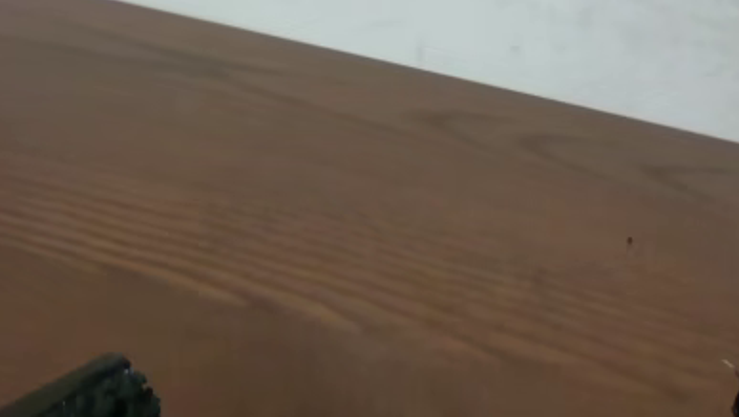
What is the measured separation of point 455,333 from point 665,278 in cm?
16.0

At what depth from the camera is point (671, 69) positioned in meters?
0.55

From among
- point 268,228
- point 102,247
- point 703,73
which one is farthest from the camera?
point 703,73

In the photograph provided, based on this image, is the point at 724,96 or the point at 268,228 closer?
the point at 268,228

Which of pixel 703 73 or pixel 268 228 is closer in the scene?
pixel 268 228

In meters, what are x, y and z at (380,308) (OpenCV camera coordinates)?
(0.008, 0.054, 0.341)

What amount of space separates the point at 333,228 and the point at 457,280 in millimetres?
83

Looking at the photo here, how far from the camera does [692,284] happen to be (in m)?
0.39

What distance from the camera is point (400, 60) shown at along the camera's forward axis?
606 mm

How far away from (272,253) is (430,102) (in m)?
0.25

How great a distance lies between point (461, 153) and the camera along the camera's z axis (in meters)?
0.48

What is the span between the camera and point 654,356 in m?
0.33

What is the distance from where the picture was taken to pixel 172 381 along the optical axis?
29.1cm

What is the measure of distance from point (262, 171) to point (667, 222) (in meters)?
0.30

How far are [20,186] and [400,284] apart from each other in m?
0.23

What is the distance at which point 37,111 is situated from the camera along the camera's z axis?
45.5cm

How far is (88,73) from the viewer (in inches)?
20.01

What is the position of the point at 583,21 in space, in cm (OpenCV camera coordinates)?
(19.8, -17.2, 54.6)

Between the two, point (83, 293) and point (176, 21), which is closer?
point (83, 293)

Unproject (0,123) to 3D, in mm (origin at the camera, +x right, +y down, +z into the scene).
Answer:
(-240, -57, 436)

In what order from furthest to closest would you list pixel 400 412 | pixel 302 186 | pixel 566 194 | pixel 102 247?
pixel 566 194 → pixel 302 186 → pixel 102 247 → pixel 400 412

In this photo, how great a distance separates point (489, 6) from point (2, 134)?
39.4 centimetres

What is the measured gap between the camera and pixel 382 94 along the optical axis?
1.801 feet
